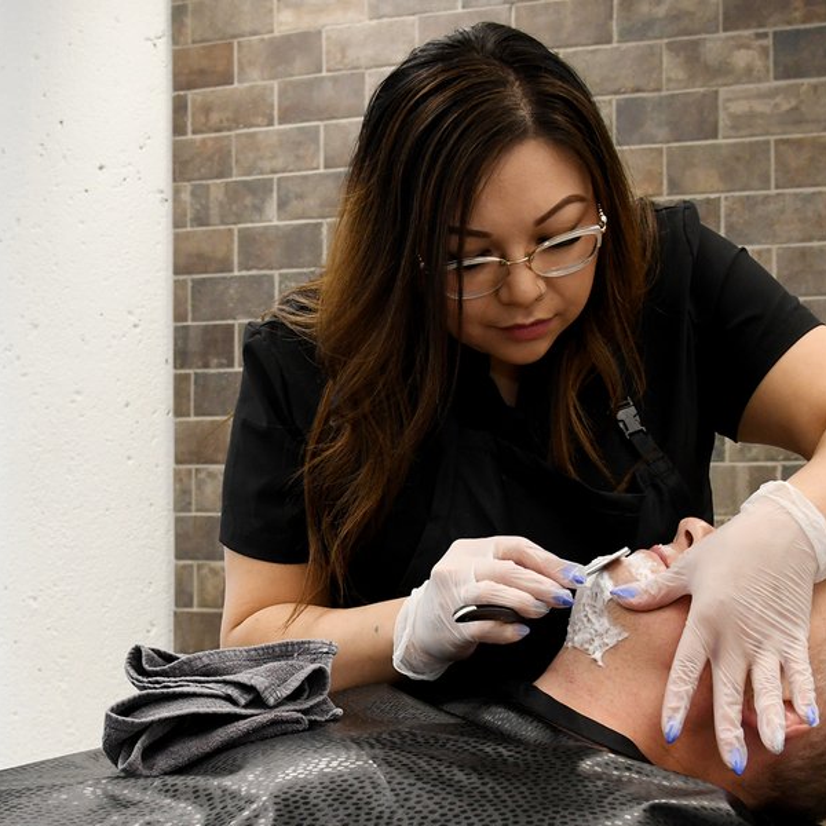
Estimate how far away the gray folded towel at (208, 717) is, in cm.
107.2
